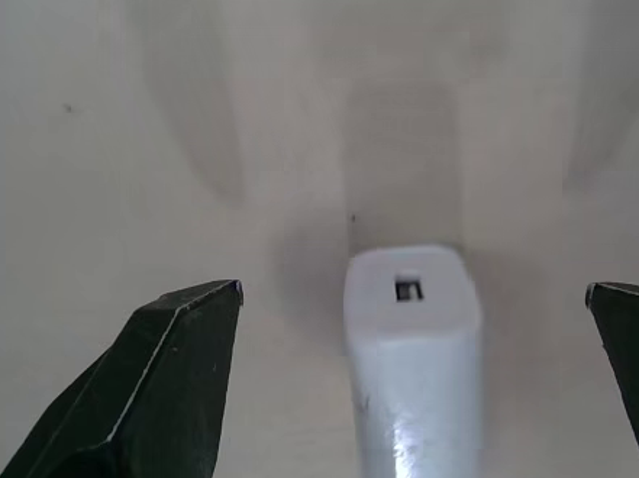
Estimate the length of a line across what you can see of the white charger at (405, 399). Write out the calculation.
Physical size ≈ 2.2 cm
Edges: (355, 405), (482, 390)
Size in pixels = sqrt((482 - 355)^2 + (405 - 390)^2) = 128 px
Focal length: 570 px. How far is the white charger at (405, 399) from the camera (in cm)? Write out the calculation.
Depth = focal length * physical size / size in pixels = 570 * 2.2 / 128 = 9.8 cm
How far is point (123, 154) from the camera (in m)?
0.12
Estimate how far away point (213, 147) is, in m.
0.12
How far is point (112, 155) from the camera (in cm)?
11.7
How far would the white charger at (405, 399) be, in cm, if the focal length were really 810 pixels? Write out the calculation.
Depth = focal length * physical size / size in pixels = 810 * 2.2 / 128 = 13.9 cm
